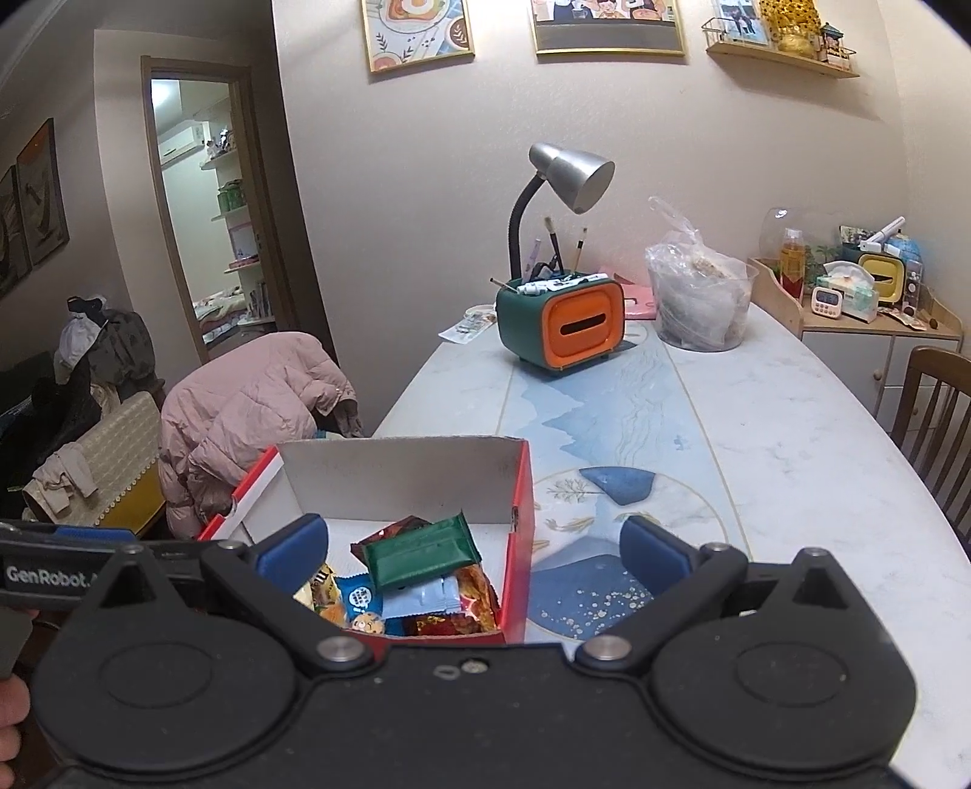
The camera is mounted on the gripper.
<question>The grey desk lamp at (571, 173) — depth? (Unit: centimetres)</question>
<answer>About 77.3 centimetres.</answer>
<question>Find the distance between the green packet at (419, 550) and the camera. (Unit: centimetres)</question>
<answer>About 32.4 centimetres.</answer>
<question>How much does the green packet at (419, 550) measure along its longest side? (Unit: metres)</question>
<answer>About 0.083 metres.</answer>
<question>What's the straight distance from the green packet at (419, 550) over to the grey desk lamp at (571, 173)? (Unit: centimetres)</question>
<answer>About 75.5 centimetres.</answer>
